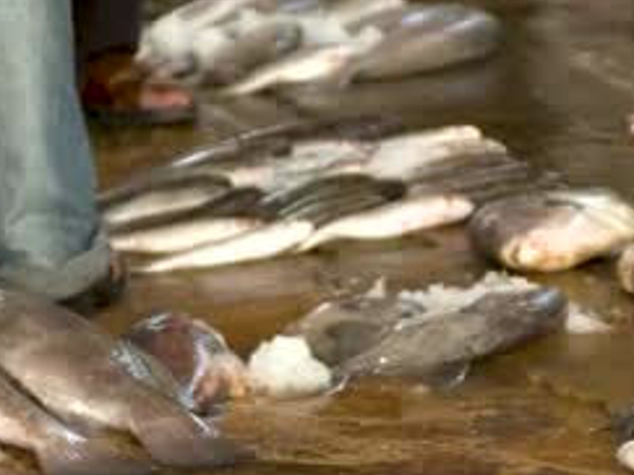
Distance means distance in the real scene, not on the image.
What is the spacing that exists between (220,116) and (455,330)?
2061 millimetres

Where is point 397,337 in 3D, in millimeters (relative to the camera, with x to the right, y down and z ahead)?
(132, 165, 4911)

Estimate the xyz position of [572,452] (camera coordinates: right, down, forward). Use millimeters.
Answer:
(380, 320, 4464)

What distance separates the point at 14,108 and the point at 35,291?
33 cm

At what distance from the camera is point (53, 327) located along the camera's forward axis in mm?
4587

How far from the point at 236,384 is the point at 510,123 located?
2.11 m

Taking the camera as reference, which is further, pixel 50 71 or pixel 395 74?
pixel 395 74

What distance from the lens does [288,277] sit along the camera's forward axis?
5.52 m

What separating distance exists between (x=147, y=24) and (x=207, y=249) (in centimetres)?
227

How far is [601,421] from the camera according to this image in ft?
15.2

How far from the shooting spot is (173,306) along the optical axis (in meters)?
5.32

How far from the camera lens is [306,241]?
18.6 feet

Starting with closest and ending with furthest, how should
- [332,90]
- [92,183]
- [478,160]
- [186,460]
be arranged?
[186,460]
[92,183]
[478,160]
[332,90]

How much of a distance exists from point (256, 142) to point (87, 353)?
1.74m

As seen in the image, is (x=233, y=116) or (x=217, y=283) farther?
(x=233, y=116)

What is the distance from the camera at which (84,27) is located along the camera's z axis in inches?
262

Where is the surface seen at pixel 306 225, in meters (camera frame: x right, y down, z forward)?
(-0.02, -0.02, 5.66)

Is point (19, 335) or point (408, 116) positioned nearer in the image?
point (19, 335)

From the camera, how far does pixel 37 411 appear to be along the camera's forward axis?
4.42 meters

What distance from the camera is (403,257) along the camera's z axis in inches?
223

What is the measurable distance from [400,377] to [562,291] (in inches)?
23.0

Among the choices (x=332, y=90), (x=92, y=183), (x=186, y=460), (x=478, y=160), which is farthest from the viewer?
(x=332, y=90)

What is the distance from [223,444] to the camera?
4.41 m
